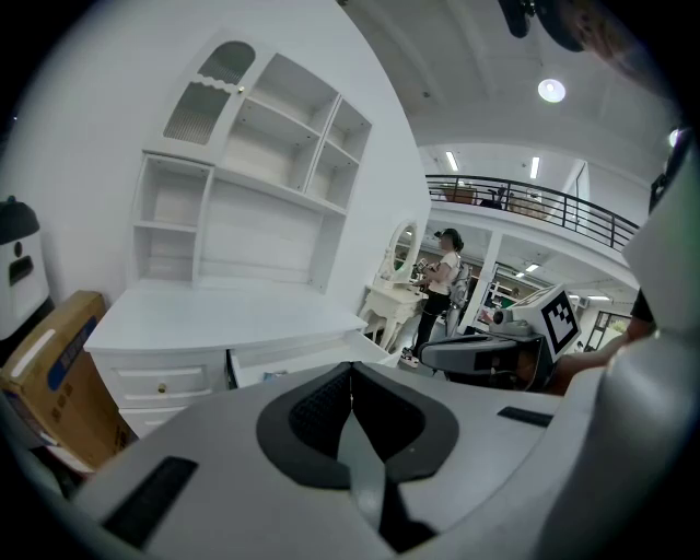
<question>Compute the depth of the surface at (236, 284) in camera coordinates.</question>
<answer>0.75 m</answer>
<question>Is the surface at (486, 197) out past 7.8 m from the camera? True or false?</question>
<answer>false</answer>
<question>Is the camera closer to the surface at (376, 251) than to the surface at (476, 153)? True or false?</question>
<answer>true</answer>
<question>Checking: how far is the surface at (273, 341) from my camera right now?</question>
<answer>0.48 m</answer>
